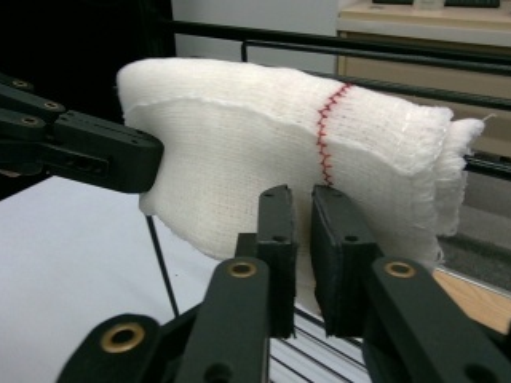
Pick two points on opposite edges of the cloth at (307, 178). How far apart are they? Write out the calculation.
True size ≈ 11.5 cm
Edges: (163, 143), (458, 216)
Apparent size = √((458 - 163)² + (216 - 143)²) = 304 px
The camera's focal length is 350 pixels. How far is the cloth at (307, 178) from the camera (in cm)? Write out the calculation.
Distance from the camera = focal length · true size / apparent size = 350 · 11.5 / 304 = 13.2 cm
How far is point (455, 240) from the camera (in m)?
1.310
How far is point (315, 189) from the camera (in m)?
0.100
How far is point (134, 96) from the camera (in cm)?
14.8
